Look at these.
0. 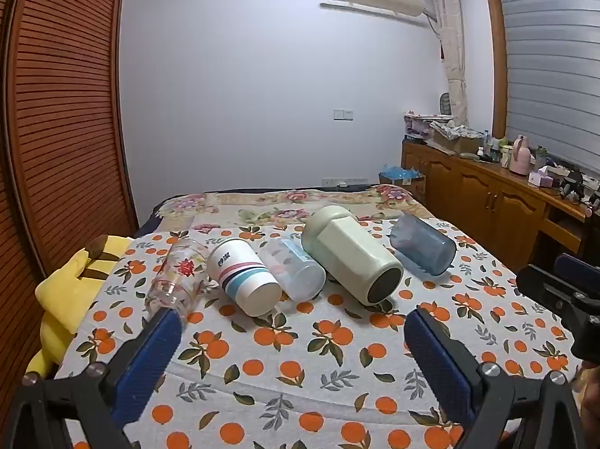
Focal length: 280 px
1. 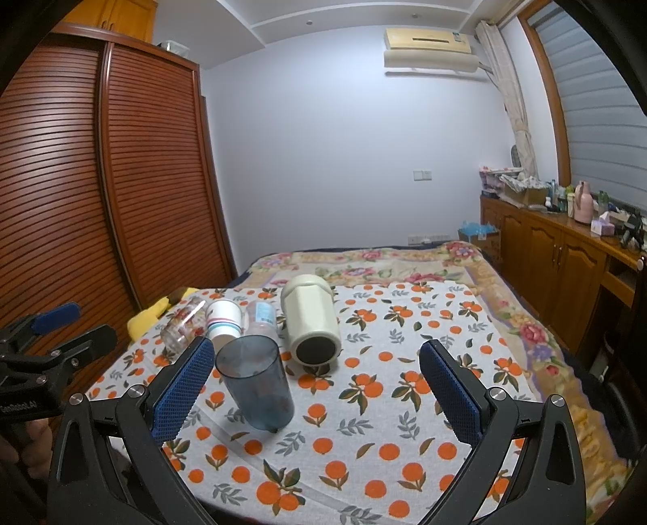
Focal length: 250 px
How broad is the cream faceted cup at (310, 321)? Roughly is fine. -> I'd say 7 cm.
